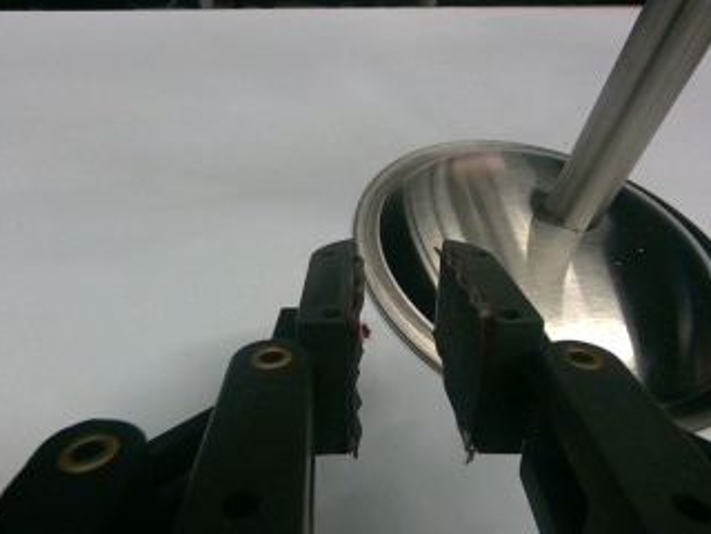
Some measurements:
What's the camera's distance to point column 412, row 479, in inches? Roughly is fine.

5

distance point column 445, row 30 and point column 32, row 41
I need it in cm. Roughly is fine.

25

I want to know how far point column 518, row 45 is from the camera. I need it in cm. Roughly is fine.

32

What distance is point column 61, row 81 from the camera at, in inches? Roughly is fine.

9

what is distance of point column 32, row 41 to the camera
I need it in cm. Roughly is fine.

24

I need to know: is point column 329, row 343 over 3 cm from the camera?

Yes.

